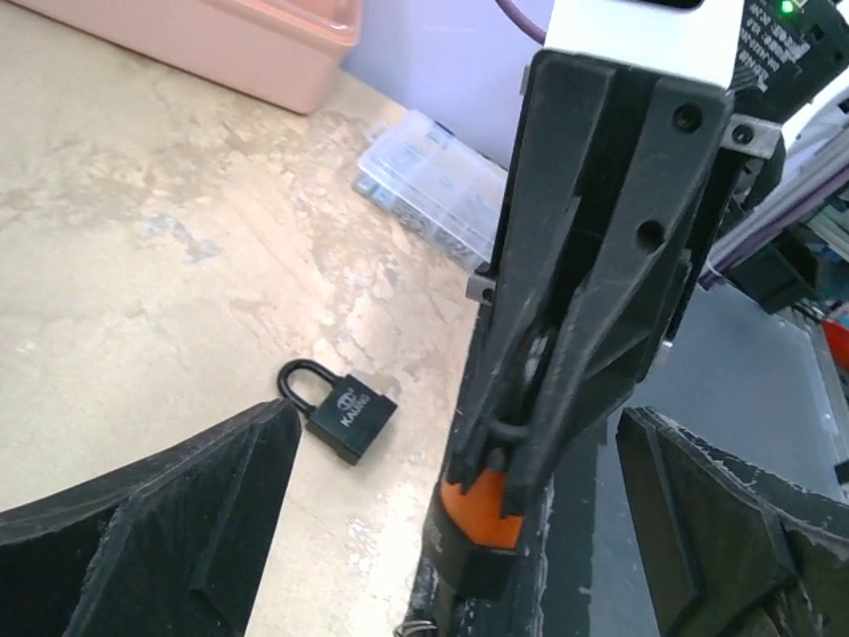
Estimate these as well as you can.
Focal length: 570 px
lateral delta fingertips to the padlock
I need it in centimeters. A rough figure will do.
9 centimeters left
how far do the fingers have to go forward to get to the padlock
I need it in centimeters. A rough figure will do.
around 14 centimeters
